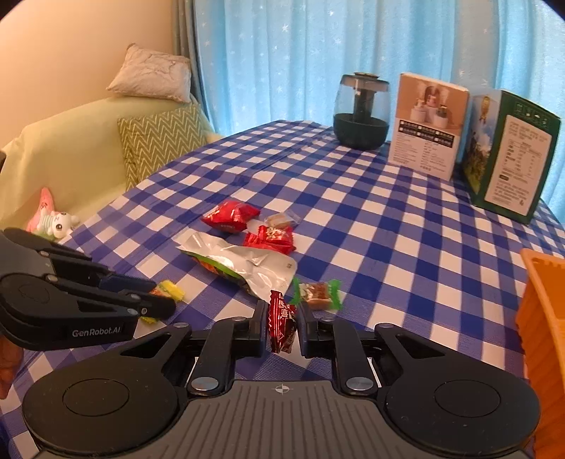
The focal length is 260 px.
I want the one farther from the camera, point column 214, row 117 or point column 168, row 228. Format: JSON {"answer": "point column 214, row 117"}
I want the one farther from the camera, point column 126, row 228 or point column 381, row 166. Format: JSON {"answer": "point column 381, row 166"}
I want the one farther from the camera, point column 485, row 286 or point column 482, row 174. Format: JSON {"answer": "point column 482, row 174"}
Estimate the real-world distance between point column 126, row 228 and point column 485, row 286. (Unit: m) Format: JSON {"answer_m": 0.434}
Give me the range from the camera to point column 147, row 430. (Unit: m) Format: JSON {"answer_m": 0.038}
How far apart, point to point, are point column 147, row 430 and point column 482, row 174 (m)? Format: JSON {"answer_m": 0.476}
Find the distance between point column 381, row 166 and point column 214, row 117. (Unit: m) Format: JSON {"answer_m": 1.159}
